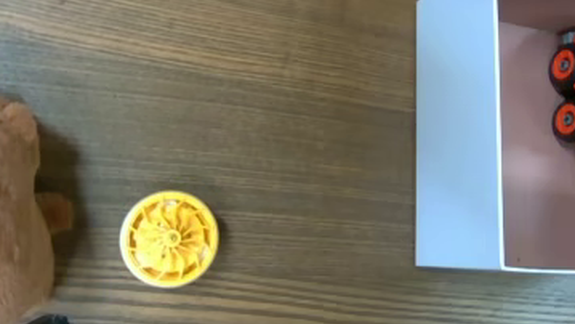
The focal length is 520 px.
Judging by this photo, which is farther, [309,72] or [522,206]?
[522,206]

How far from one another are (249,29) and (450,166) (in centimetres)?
15.5

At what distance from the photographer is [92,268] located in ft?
0.963

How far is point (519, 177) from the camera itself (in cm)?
37.1

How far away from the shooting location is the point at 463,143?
29.7 cm

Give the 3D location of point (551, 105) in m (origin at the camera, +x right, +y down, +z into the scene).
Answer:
(0.206, -0.044, 0.390)

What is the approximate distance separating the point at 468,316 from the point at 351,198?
0.115 m

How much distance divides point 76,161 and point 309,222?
0.141 m

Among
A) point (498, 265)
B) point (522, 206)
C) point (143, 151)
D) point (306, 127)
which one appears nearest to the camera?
point (498, 265)

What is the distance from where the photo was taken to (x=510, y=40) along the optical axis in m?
0.389

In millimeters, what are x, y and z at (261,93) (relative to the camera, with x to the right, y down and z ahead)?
(-16, -43, 334)

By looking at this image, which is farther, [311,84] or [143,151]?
[311,84]

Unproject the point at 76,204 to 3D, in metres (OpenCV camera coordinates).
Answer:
(-0.117, 0.024, 0.297)

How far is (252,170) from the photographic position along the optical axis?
325mm

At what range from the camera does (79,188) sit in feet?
0.980

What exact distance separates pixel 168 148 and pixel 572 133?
28.2cm

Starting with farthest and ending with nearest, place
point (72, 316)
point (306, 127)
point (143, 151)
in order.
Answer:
point (306, 127)
point (143, 151)
point (72, 316)

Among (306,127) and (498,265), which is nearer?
(498,265)

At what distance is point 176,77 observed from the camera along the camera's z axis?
0.323m

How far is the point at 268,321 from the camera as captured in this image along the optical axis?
312 millimetres

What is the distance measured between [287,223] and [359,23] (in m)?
0.149

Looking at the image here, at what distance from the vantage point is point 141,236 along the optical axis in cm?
27.8

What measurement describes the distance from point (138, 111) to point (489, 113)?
20.1cm
